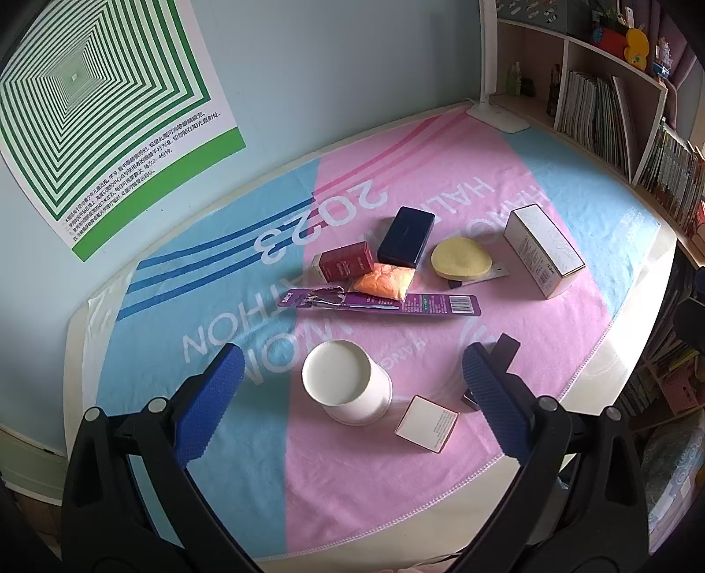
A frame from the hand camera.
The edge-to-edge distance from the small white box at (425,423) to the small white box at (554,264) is 17.5 cm.
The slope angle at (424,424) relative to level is 0°.
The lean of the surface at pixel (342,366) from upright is 89°.
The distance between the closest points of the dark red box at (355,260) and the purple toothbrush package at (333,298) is 1.0 cm.
